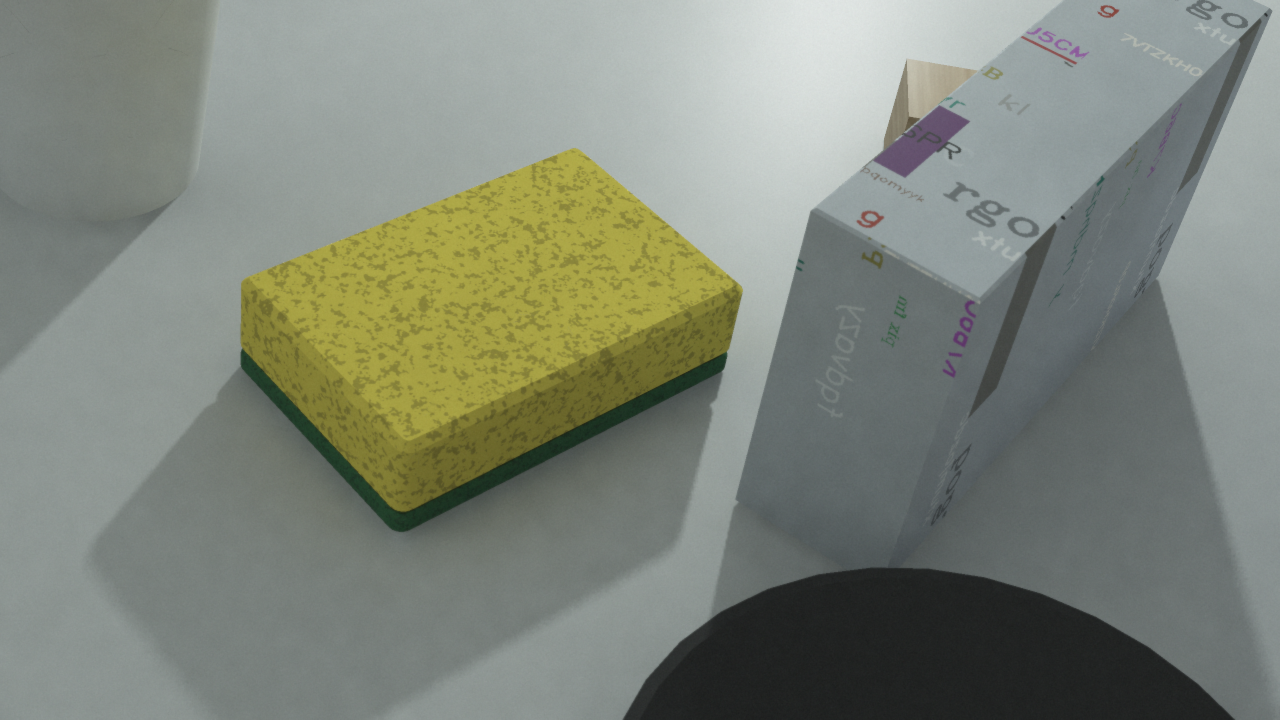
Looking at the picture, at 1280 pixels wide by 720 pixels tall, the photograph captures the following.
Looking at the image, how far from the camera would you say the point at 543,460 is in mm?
463

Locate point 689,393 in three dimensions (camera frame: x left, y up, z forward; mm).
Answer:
(-13, -9, 490)

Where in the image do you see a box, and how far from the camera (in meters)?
[984, 266], 0.397 meters

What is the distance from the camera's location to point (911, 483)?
426mm

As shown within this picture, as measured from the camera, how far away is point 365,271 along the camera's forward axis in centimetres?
46.2

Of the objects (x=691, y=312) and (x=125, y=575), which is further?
(x=691, y=312)

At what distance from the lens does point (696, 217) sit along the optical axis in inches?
21.38

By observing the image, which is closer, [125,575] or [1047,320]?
[125,575]

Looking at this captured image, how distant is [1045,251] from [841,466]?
2.64 inches

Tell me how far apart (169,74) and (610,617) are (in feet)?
0.580

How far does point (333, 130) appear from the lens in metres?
0.548

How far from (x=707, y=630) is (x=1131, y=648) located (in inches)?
3.69

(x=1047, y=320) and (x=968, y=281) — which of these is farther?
(x=1047, y=320)

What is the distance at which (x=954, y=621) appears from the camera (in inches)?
16.64

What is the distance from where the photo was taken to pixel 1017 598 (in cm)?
42.4

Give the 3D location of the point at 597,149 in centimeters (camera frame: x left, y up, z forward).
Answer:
(1.2, 6.1, 56.0)

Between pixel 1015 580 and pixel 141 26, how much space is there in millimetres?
248

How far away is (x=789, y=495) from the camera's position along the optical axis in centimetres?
45.2
